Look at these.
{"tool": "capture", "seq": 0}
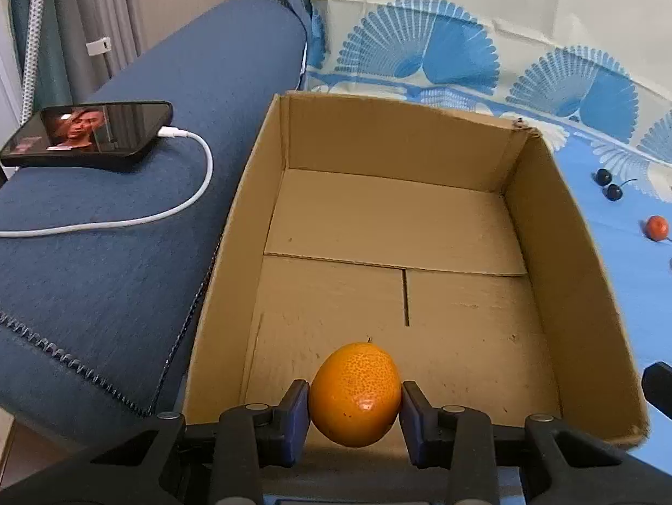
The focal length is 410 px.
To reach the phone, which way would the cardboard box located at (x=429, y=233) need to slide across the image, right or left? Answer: left
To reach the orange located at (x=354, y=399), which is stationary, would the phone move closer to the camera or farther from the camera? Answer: closer
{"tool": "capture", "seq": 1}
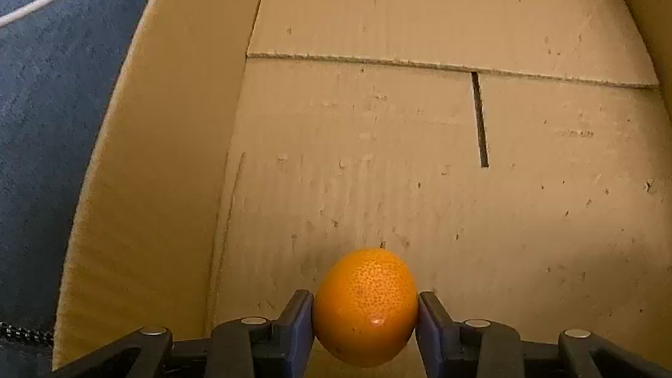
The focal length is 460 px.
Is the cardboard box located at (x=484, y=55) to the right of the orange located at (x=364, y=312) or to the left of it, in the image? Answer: right
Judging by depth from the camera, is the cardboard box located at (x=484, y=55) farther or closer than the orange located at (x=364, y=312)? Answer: farther
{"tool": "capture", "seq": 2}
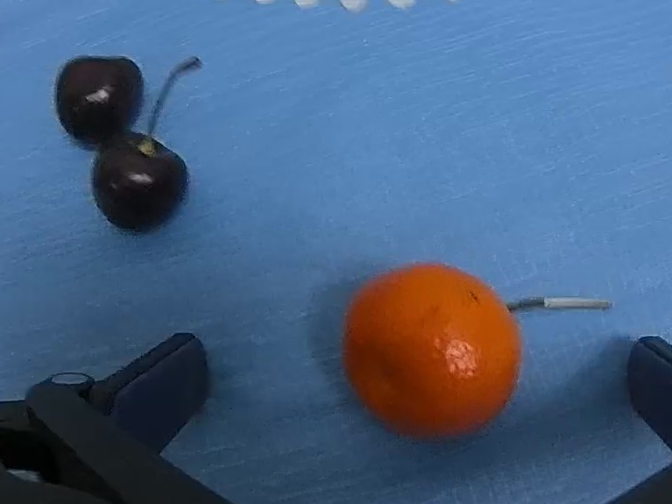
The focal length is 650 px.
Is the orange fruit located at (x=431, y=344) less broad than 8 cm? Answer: yep
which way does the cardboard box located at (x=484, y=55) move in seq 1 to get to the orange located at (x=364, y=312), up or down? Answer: down
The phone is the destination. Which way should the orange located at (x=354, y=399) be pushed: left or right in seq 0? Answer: left
